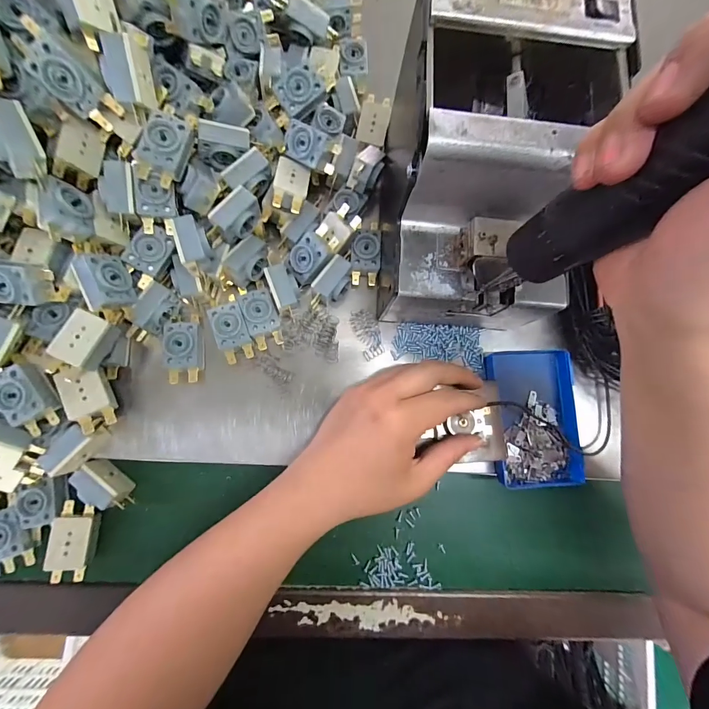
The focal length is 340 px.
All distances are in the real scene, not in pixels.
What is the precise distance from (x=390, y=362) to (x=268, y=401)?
110 mm

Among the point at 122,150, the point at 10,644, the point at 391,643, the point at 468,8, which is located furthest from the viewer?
the point at 10,644

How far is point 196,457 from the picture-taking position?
0.272m

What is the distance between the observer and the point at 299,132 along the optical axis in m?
0.269

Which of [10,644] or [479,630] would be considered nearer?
[479,630]

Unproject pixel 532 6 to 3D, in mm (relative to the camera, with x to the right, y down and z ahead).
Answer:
(101, -197, 192)

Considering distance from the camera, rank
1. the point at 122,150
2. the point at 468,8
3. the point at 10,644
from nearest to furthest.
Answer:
the point at 468,8, the point at 122,150, the point at 10,644

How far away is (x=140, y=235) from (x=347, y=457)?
22.7 cm

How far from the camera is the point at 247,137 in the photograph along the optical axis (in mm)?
268

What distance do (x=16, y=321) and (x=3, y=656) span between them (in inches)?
52.05

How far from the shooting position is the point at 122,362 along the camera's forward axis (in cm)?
27.3

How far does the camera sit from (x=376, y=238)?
0.969 feet

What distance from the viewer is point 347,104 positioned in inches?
12.24

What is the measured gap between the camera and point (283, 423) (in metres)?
0.282

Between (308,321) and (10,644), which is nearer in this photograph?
(308,321)

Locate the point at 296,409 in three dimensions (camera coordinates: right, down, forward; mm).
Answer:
(-49, 46, 285)

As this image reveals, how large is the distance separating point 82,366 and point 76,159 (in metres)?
0.146

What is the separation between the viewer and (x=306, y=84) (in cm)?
27.2

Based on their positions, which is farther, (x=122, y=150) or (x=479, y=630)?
(x=479, y=630)

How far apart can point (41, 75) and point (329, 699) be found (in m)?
0.469

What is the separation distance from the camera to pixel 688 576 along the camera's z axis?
0.217 metres

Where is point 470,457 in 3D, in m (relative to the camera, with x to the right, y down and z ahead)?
(0.091, 0.081, 0.268)

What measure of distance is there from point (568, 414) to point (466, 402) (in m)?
0.124
